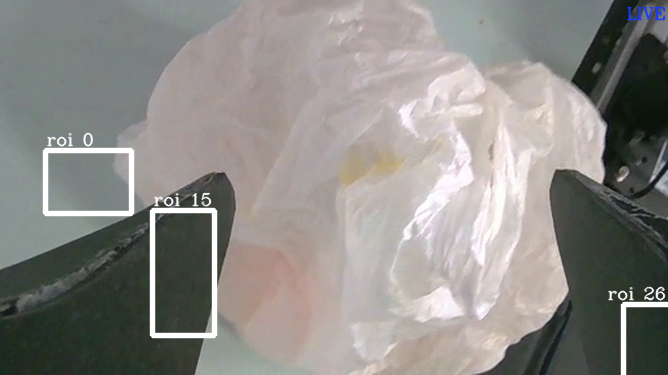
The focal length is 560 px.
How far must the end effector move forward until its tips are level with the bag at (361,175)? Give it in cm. about 4.2 cm
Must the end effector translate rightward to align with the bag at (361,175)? no
